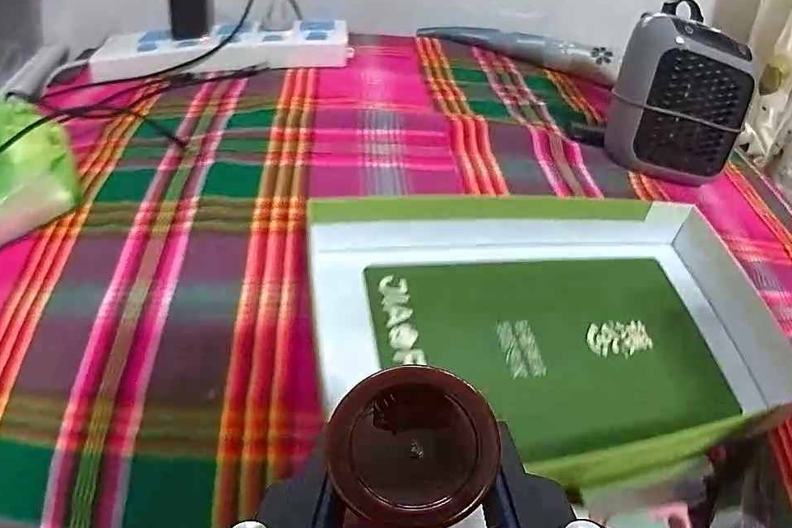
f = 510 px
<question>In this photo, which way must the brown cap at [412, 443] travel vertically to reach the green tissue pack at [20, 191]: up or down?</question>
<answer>up</answer>
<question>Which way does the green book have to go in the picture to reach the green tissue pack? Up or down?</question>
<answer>up</answer>
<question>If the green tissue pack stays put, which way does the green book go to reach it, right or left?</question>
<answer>left</answer>
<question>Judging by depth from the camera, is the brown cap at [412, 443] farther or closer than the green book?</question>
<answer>closer</answer>
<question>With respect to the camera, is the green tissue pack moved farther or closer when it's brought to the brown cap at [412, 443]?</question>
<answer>closer</answer>
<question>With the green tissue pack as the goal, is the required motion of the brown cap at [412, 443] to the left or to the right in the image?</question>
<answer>left</answer>
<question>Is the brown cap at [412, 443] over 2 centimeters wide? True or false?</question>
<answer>True</answer>
